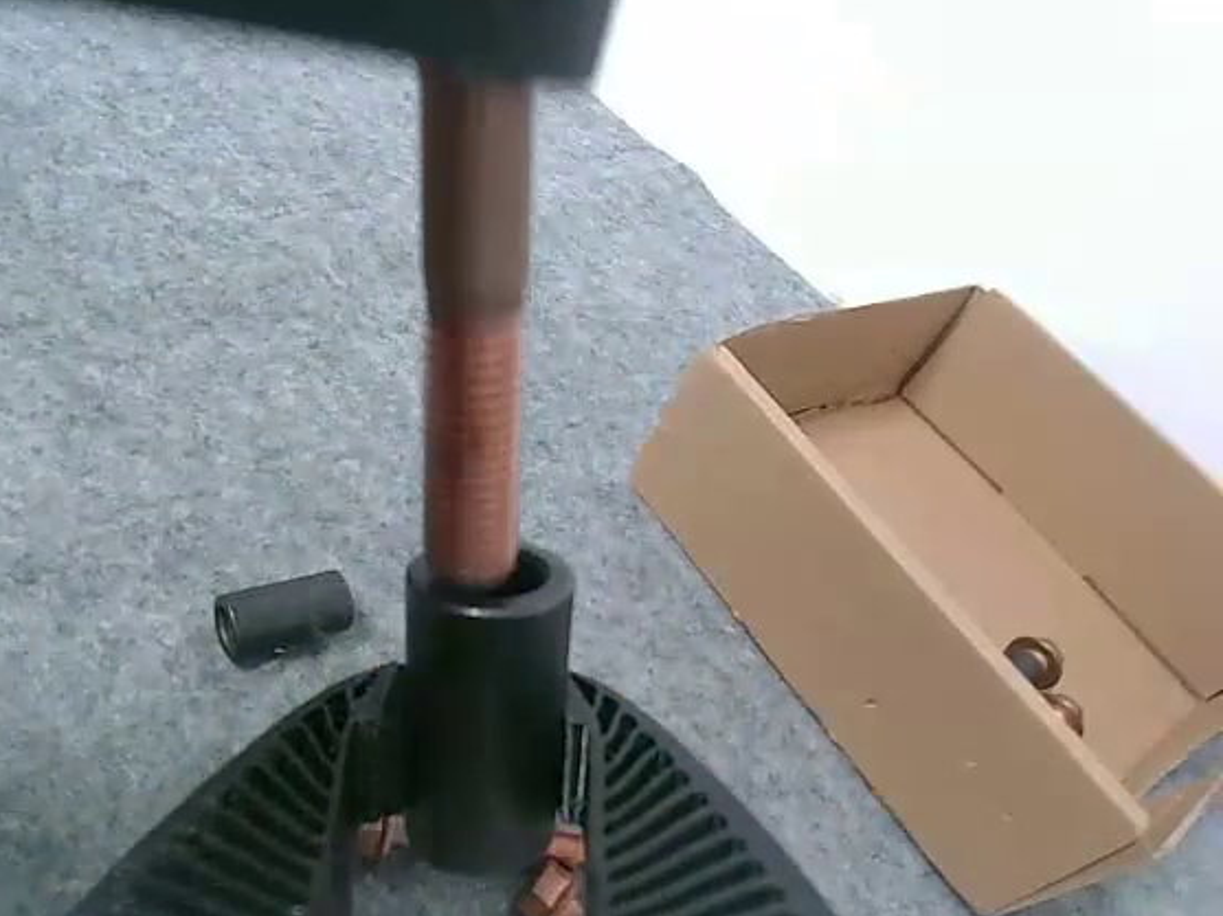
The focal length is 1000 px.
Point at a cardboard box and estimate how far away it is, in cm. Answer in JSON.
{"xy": [853, 624], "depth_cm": 30.3}
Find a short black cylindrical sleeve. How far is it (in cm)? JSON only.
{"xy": [488, 712], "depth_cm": 11.5}
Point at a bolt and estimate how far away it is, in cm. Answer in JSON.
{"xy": [475, 449], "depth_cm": 11.1}
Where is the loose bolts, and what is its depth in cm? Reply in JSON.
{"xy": [552, 901], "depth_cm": 24.2}
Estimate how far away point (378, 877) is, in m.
0.248
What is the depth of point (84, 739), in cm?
24.4
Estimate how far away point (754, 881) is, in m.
0.090
